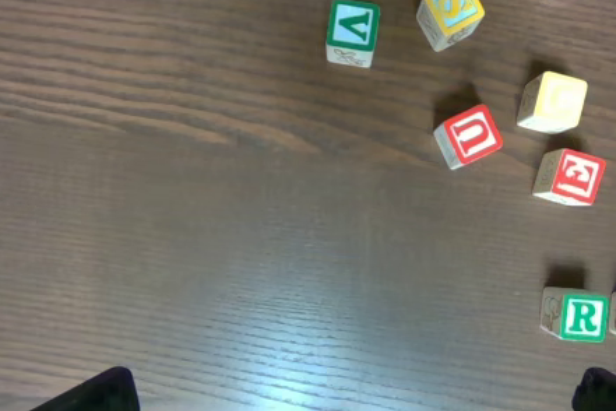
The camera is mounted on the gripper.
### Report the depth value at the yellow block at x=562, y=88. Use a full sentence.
From the lens, the yellow block at x=562, y=88 is about 0.284 metres away.

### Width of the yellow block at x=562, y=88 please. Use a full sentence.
Width-wise, the yellow block at x=562, y=88 comes in at 0.028 metres.

